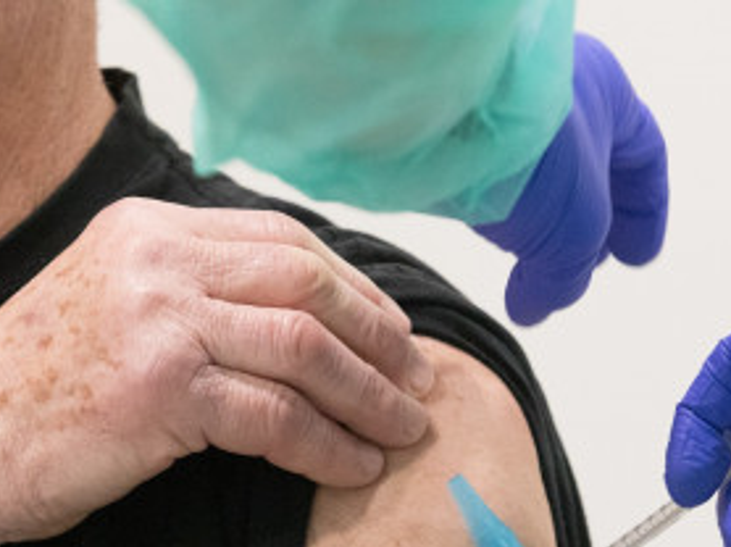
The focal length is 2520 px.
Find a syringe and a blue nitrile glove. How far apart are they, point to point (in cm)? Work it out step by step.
Syringe: at (650, 527), depth ≈ 78.9 cm
Blue nitrile glove: at (587, 193), depth ≈ 81.1 cm
Difference across the image ≈ 10.9 cm
Depth difference = 81.1 − 78.9 = 2.2 cm
Straight-line distance = √(difference across the image² + depth difference²) = √(10.9² + 2.2²) = 11.1 cm
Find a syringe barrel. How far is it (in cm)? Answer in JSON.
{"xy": [635, 540], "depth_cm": 78.3}
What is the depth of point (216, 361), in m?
0.766
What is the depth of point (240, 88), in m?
0.722
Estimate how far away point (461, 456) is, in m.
0.788
